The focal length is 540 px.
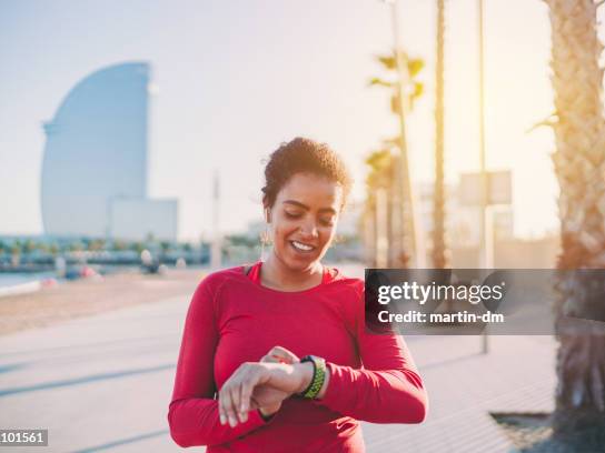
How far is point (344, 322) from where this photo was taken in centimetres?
155

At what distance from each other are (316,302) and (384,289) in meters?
0.27

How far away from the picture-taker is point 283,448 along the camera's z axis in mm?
1403

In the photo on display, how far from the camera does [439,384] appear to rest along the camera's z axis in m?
5.90

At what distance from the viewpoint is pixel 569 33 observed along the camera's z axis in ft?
13.8

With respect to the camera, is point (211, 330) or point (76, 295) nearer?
point (211, 330)

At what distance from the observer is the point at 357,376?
1292 millimetres

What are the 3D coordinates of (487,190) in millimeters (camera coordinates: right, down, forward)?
(2692, -525, 7912)

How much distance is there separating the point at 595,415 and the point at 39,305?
1363 centimetres

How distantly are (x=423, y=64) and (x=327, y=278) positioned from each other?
56.5 feet

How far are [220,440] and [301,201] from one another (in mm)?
663

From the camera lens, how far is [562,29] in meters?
4.24

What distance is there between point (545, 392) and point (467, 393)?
30.7 inches

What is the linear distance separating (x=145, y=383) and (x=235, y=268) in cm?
471

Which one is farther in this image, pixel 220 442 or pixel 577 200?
pixel 577 200

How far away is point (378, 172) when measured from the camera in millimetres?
29257

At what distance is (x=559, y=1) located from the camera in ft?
14.0

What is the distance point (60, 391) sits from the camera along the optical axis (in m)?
5.45

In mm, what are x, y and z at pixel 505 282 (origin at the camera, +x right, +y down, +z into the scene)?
(957, 265, 2566)

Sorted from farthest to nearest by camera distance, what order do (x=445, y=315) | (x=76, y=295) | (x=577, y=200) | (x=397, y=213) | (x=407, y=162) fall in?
(x=397, y=213) > (x=76, y=295) > (x=407, y=162) > (x=577, y=200) > (x=445, y=315)

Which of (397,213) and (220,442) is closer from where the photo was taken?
(220,442)

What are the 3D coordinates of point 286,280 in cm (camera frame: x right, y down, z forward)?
(-5, 16, 158)

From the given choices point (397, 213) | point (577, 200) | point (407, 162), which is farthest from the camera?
point (397, 213)
